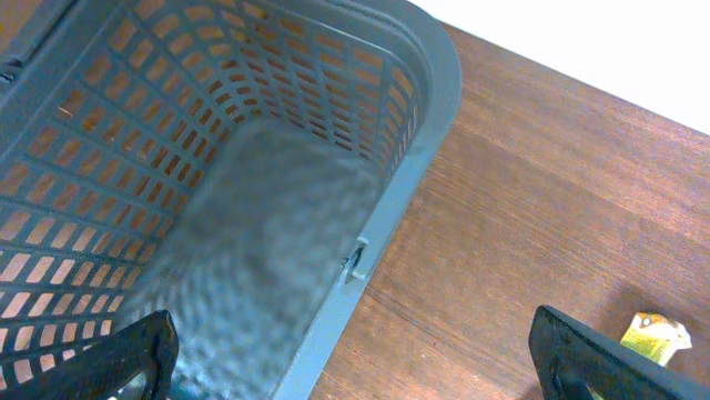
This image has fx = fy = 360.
the grey basket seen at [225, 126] separation from fingertips	0.44 metres
